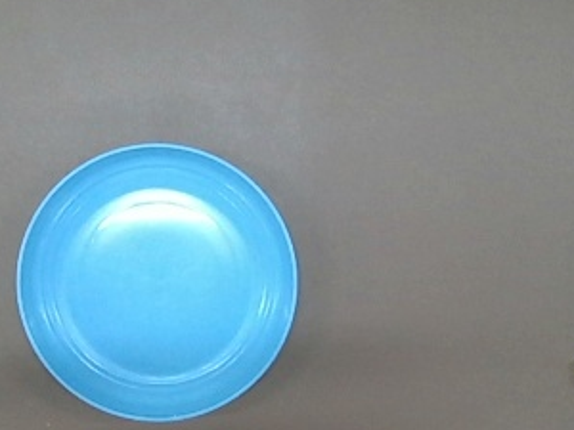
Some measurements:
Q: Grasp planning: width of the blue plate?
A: Around 19.8 cm across.
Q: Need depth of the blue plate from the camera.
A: Approximately 54.1 cm.
